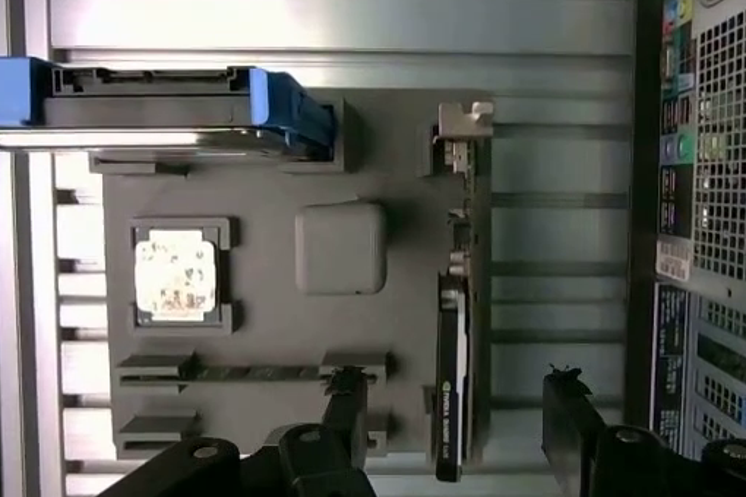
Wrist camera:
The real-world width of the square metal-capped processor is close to 0.05 metres.
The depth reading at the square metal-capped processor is 0.31 metres.
